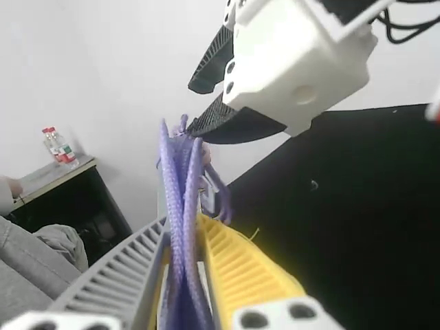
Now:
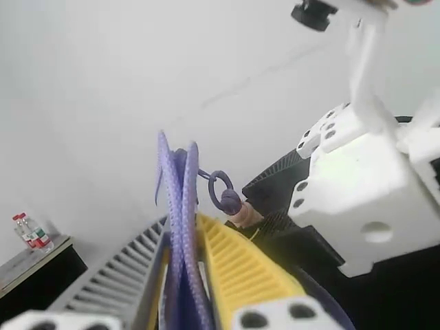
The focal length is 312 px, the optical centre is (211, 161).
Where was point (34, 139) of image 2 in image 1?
[66, 53]
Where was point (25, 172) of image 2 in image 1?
[56, 87]
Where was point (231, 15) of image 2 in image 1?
out of view
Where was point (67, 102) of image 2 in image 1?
[102, 18]
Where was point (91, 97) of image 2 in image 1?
[127, 14]
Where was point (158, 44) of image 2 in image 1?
out of view
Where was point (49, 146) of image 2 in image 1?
[81, 63]
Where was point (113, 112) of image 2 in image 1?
[147, 34]
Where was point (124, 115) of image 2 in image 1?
[158, 38]
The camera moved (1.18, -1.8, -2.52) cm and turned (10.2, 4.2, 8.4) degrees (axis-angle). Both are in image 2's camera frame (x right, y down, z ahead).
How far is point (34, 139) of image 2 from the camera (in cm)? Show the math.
In image 1: (66, 53)
Lens distortion: small
With the camera's turn undone = (66, 53) rotated by (-10.2, -4.2, -8.4) degrees = (33, 133)
Parallax in y = 133 - 139 = -6 px, too small to triangulate
Estimated depth ≈ 119.9 cm
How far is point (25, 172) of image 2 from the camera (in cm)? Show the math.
In image 1: (56, 87)
Lens distortion: small
With the camera's turn undone = (56, 87) rotated by (-10.2, -4.2, -8.4) degrees = (24, 167)
Parallax in y = 167 - 172 = -5 px, too small to triangulate
Estimated depth ≈ 128.3 cm
